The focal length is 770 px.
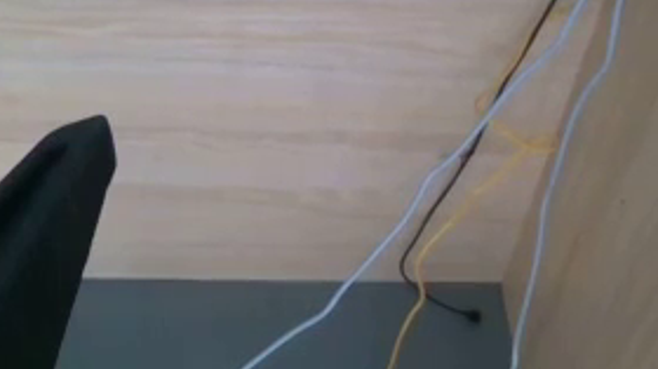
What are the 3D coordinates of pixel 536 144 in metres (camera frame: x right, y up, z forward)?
(0.273, 0.049, 1.031)

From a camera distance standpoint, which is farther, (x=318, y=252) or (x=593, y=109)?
(x=318, y=252)

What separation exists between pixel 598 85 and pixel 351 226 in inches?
16.28

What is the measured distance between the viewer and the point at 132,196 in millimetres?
1117

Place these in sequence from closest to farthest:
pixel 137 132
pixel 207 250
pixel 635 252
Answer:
pixel 635 252 < pixel 137 132 < pixel 207 250

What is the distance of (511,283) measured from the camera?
1.19 metres

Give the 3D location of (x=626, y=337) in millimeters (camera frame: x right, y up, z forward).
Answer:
(312, -161, 825)

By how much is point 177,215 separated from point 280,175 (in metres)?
0.17

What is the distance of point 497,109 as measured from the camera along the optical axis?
98.6cm

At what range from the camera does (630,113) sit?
0.82 m

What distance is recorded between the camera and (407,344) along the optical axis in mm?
1178

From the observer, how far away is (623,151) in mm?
837

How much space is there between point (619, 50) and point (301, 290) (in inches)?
23.74

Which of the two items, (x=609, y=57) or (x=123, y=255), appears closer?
(x=609, y=57)

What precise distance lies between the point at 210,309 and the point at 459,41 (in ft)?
1.84

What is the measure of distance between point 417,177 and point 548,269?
0.21 m

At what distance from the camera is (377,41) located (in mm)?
924

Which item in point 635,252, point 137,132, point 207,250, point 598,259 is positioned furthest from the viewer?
point 207,250

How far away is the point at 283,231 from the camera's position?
116.8 cm

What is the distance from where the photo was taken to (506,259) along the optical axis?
1.20 metres

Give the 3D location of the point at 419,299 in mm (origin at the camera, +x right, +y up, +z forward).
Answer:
(142, -180, 1226)

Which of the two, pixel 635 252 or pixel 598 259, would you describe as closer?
pixel 635 252

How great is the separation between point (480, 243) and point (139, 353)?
1.697ft
